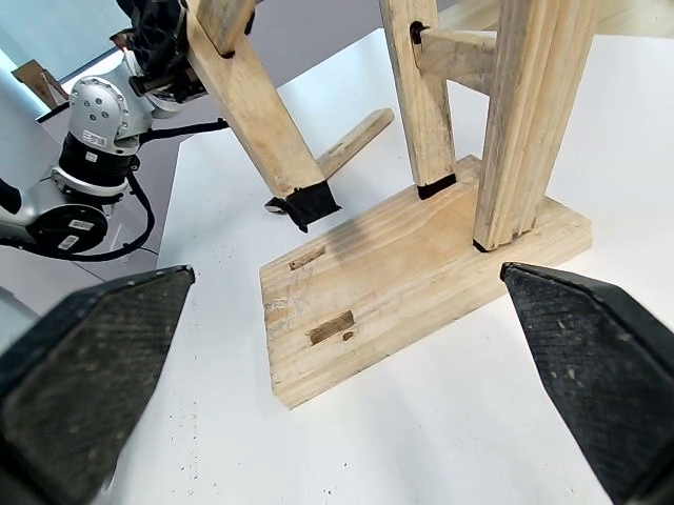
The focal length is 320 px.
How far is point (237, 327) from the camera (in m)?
0.311
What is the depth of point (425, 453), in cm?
17.9
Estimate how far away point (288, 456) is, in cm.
20.9
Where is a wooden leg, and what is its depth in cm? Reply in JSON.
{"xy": [543, 42], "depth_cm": 13.0}
